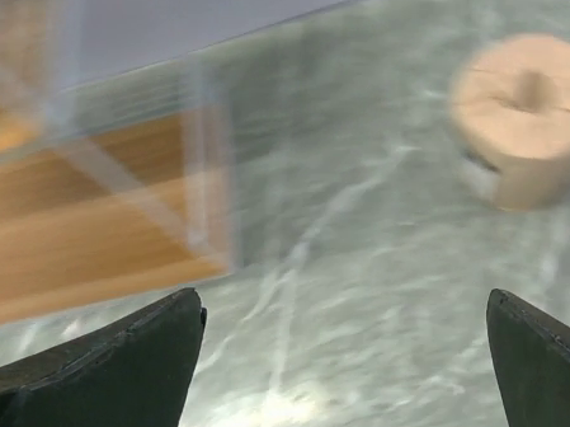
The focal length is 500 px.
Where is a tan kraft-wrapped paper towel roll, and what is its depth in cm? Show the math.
Pixel: (532, 99)
Opposite edges: (477, 193), (566, 42)
Span in pixels = sqrt((566 - 477)^2 + (193 - 42)^2) = 175 px
Physical span: about 13.7 cm
Depth = focal length * physical span / span in pixels = 500 * 13.7 / 175 = 39.1 cm
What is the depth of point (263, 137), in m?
0.517
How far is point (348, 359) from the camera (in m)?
0.428
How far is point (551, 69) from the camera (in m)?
0.361
